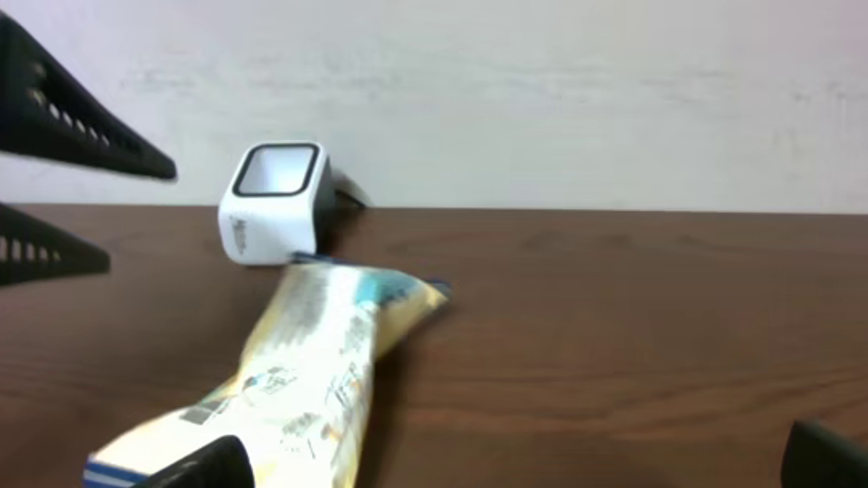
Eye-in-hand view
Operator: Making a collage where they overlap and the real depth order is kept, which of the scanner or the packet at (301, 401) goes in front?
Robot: the packet
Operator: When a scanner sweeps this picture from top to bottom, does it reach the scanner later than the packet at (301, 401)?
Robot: no
